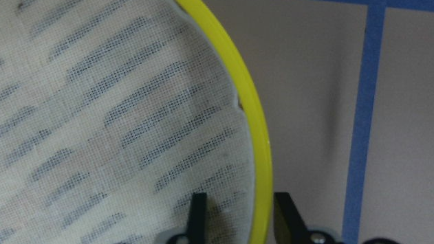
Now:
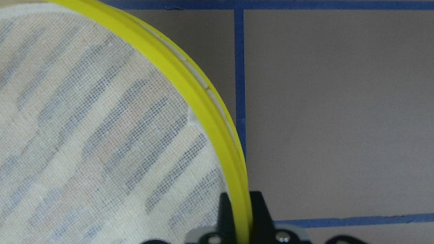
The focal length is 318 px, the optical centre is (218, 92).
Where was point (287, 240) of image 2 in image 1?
on the gripper
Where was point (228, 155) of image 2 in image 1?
moved
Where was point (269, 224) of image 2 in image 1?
on the gripper
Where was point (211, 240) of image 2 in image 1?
on the gripper
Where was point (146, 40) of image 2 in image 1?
moved
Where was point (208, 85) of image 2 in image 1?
moved
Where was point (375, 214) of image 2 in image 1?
out of view
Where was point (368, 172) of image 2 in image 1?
out of view
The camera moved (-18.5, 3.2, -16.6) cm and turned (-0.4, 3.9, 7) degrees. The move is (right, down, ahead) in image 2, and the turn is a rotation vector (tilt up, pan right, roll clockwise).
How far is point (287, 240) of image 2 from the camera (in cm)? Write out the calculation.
In image 1: it moves with the camera, so can't triangulate
Estimated depth ~ 11.1 cm
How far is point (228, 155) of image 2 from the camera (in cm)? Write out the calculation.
In image 1: it moved, so can't triangulate
Estimated depth ~ 12.0 cm
